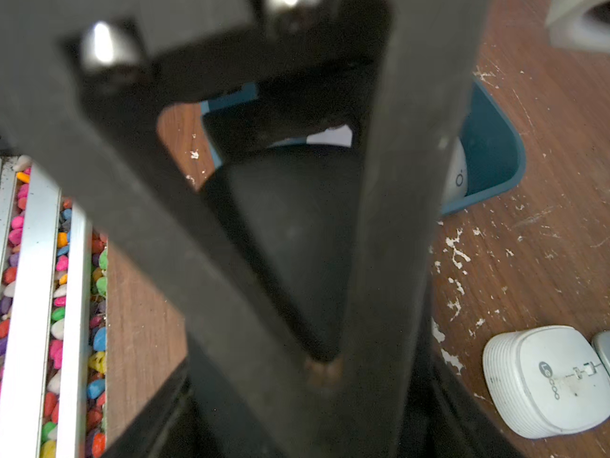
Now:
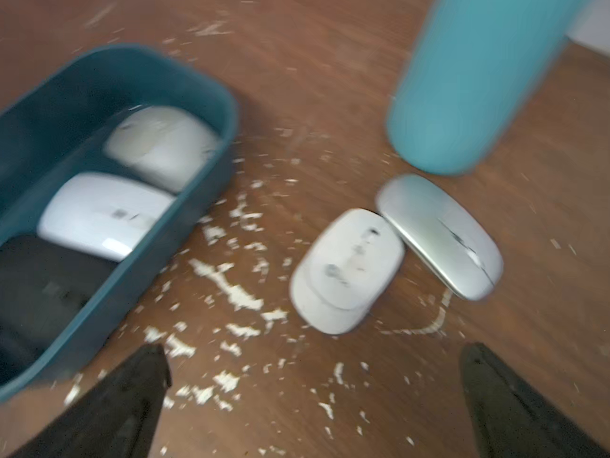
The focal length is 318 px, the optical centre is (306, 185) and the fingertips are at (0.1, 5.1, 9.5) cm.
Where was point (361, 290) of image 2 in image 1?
[565, 414]
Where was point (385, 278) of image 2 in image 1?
[593, 423]
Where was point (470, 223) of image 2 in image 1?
out of view
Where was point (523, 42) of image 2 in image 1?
out of view
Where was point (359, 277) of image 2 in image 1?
[570, 401]
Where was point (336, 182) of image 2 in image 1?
[552, 285]
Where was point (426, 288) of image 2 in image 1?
out of view
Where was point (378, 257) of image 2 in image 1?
[591, 397]
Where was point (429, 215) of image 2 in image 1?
out of view
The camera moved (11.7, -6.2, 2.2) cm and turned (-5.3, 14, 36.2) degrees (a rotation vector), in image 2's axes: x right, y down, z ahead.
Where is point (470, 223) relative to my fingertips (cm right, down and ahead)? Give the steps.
Match in image 1: out of view, so can't triangulate
Estimated depth ≈ 26.6 cm
Right of the camera ≈ 13.7 cm
Down from the camera ≈ 2.9 cm
Offset = (right, down, depth) - fingertips = (13.7, 2.9, 26.6) - (0.1, 5.1, 9.5) = (13.6, -2.2, 17.1) cm
If I closed now, would that point be between the fingertips? no
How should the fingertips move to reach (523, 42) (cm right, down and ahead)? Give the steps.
Match in image 1: out of view, so can't triangulate
Estimated depth ≈ 19.5 cm
Right of the camera ≈ 13.4 cm
Down from the camera ≈ -8.2 cm
Offset = (right, down, depth) - fingertips = (13.4, -8.2, 19.5) - (0.1, 5.1, 9.5) = (13.3, -13.3, 10.0) cm
If I closed now, would that point be between the fingertips? no
